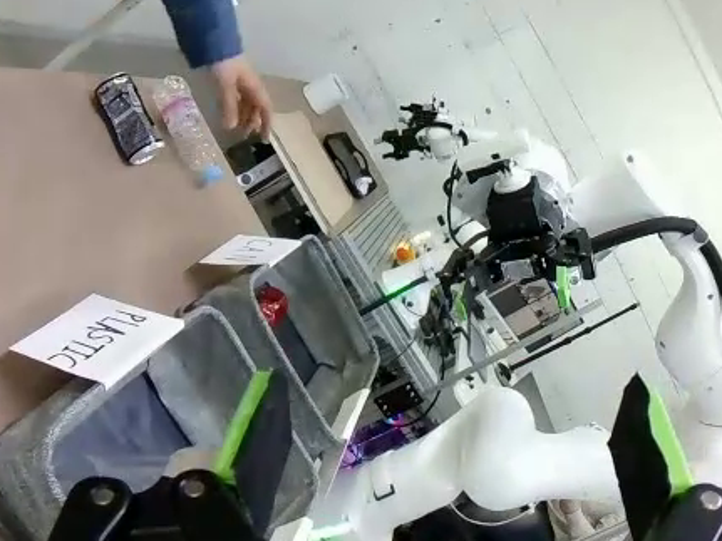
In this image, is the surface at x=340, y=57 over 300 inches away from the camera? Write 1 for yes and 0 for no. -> 0
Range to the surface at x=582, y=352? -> Close to 327.8 centimeters.
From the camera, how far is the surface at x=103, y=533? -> The surface at x=103, y=533 sits about 9.0 centimeters away.
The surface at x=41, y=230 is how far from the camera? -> Maybe 54.1 centimeters.
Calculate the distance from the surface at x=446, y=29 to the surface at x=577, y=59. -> Looks like 74.4 centimeters.
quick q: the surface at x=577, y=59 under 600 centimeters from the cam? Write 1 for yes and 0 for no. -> 1
